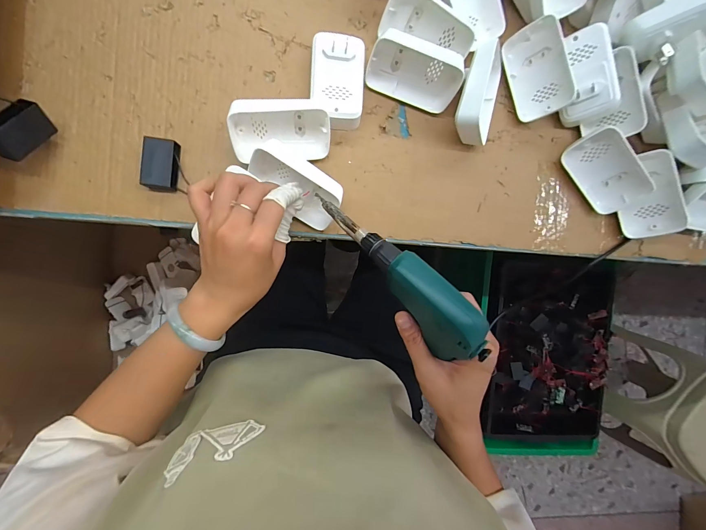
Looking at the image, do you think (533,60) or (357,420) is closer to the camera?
(357,420)

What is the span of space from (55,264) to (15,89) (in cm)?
69.7

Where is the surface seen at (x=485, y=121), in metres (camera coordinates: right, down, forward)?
(0.155, -0.167, 0.360)

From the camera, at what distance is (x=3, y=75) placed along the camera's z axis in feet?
0.982

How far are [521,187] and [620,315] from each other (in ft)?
4.284

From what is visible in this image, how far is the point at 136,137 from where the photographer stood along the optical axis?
0.319 m

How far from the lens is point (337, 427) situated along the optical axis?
0.839 ft

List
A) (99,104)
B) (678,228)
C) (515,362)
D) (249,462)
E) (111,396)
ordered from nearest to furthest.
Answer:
(249,462)
(111,396)
(99,104)
(678,228)
(515,362)

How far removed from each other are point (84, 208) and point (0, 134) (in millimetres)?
79

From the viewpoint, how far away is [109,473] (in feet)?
0.789

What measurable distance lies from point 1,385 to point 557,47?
1.176m

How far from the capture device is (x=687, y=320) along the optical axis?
1288 mm

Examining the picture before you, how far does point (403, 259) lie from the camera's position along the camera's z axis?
240 millimetres

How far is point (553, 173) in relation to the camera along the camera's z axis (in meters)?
0.378

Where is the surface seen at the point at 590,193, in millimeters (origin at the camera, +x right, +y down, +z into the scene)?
(297, -89, 386)

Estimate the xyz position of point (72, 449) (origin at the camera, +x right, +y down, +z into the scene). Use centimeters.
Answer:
(-23.3, 15.3, 25.7)

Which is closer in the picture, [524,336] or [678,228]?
[678,228]

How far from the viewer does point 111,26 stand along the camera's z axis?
314mm

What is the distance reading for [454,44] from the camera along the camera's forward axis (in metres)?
0.338

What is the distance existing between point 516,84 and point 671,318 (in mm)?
1531

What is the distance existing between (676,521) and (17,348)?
2.467 metres

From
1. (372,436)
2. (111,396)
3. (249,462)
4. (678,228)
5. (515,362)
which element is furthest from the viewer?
(515,362)
